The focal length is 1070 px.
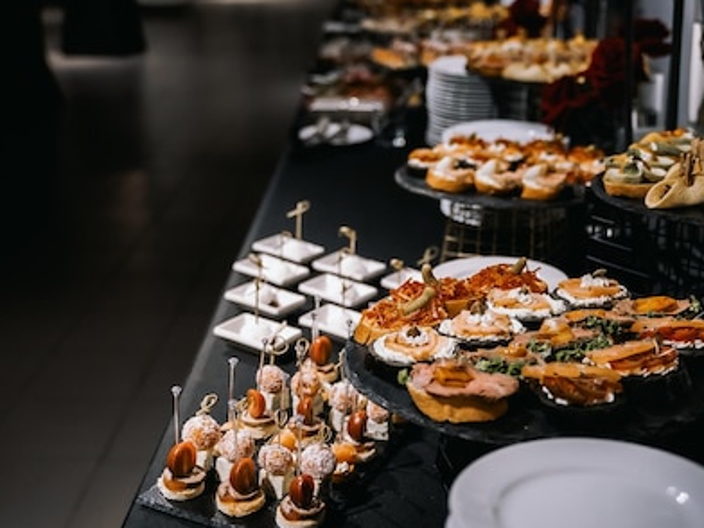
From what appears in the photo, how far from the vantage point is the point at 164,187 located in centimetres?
568

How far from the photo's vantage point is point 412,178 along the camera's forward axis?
2.06 metres

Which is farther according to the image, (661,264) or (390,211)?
(390,211)

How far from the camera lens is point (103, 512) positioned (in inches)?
105

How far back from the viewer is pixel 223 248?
15.4 ft

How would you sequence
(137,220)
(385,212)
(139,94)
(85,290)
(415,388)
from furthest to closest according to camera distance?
(139,94) > (137,220) > (85,290) > (385,212) > (415,388)

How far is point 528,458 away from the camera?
1030 mm

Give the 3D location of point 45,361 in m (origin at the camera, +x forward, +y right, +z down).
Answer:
(3.55, -1.00, 0.32)

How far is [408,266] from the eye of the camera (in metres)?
2.19

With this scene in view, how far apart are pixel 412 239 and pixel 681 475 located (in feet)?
4.71

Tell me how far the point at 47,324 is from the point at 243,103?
4284 mm

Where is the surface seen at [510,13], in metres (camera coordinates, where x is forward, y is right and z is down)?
(3.19, 0.48, -0.75)

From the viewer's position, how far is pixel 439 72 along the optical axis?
9.94 feet

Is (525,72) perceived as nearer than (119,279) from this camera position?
Yes

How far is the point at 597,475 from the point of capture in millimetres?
1017

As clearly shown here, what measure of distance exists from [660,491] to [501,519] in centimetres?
16

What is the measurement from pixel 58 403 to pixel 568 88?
1.85 meters

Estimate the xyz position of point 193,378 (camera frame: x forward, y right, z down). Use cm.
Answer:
(172, -25, 18)

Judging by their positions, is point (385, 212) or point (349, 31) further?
point (349, 31)

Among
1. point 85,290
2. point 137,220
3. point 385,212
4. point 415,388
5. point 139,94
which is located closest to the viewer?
point 415,388

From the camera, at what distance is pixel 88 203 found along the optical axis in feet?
17.6

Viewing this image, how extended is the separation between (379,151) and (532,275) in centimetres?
172

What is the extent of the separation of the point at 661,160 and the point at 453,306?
1.44 feet
